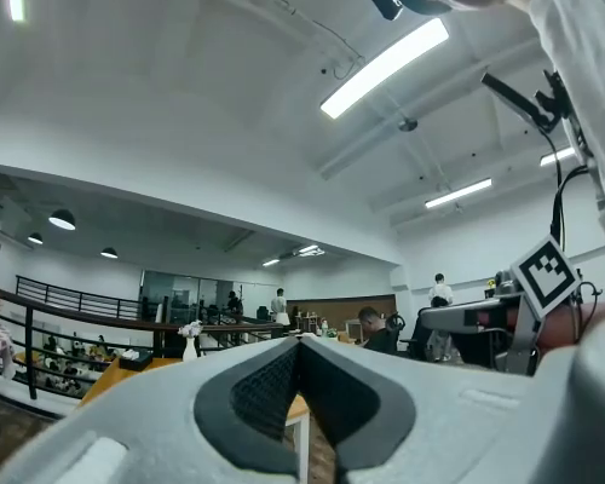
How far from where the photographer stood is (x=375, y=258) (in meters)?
3.731

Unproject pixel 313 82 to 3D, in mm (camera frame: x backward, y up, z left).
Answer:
(-1937, 2043, -147)

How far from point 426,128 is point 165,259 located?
764.7 centimetres

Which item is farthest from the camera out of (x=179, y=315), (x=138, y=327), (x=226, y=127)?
(x=179, y=315)

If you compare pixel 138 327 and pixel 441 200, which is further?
pixel 441 200

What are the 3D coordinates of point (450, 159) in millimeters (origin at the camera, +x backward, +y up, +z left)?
(-2688, 1553, -2717)

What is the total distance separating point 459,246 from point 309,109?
4.256m

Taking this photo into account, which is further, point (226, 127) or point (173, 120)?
point (226, 127)

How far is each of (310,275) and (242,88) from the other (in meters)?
6.204

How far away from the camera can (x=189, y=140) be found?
75.16 inches

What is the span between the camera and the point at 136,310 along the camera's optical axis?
198.94 inches

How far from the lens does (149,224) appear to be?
4.901 metres

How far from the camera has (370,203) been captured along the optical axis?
4.177 m

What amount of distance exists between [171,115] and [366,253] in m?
3.861

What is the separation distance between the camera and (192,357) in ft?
3.572

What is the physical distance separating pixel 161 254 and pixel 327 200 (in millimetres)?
5760

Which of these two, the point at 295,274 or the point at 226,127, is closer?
the point at 226,127

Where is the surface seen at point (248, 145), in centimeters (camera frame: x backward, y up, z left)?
(-244.8, 140.2, 77.7)

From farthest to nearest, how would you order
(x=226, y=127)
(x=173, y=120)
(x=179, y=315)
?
(x=179, y=315) → (x=226, y=127) → (x=173, y=120)

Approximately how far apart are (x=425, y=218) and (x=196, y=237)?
713.7cm

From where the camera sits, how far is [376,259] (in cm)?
383.1

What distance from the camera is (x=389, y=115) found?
2.111 meters

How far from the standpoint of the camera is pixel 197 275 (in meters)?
5.988
